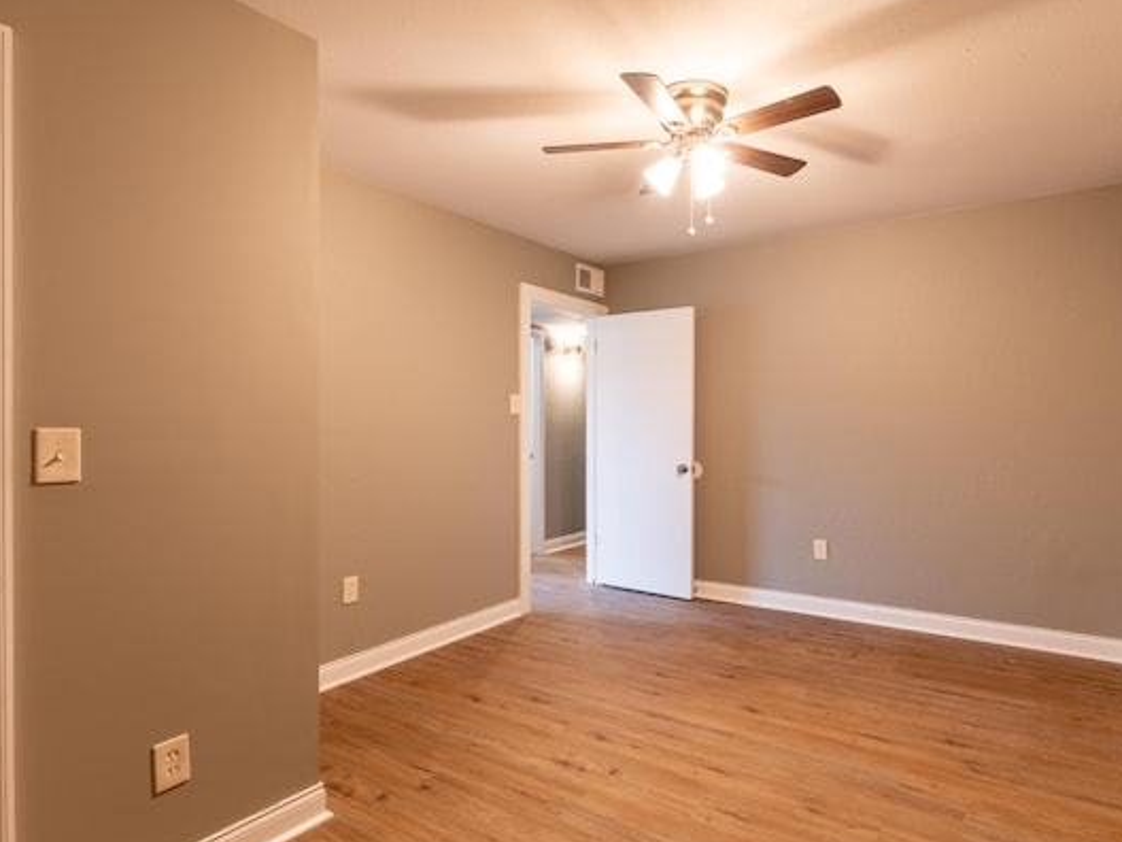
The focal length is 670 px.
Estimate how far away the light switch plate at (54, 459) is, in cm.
149.4
